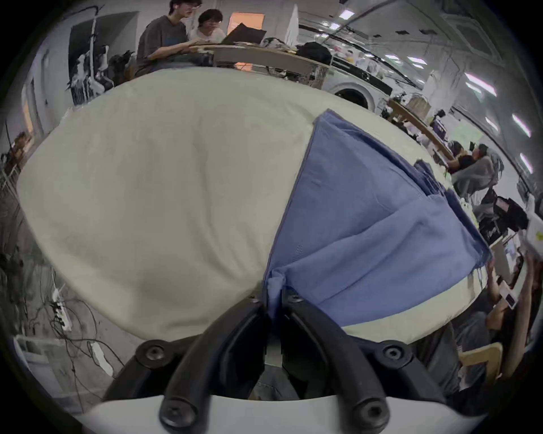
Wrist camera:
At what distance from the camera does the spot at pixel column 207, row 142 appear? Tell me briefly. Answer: About 6.2 in.
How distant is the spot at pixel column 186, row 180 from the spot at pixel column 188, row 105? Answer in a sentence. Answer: They're about 7.1 in apart.
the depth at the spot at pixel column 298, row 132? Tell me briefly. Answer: About 8.5 in from the camera.
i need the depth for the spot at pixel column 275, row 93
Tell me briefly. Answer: 12.6 in, roughly.
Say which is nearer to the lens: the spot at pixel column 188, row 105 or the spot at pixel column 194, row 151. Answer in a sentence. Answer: Pretty sure it's the spot at pixel column 194, row 151.
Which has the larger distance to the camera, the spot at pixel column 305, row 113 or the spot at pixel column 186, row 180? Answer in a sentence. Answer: The spot at pixel column 305, row 113 is deeper.
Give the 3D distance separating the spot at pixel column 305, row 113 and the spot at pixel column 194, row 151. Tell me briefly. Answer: Around 9.2 in.
